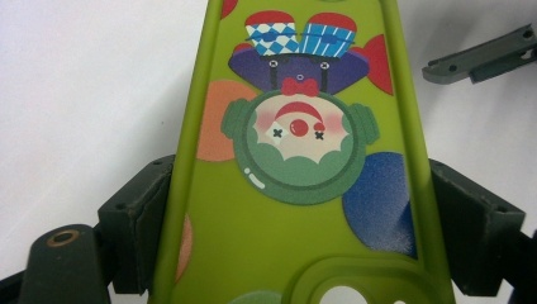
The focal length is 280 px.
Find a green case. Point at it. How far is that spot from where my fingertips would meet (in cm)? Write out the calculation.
Where the fingertips would meet: pixel (292, 170), depth: about 11.4 cm
Green case: pixel (303, 212), depth: about 7.0 cm
Forward = object depth - fingertip depth = 7.0 - 11.4 = -4.4 cm
Right of the fingertips: about -0.1 cm
Down from the fingertips: about 0.8 cm
Distance = sqrt(forward^2 + right^2 + down^2) = sqrt((-4.4)^2 + (-0.1)^2 + 0.8^2) = 4.5 cm
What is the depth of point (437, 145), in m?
0.181
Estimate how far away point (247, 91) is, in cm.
8.5
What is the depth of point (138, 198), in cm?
6.2
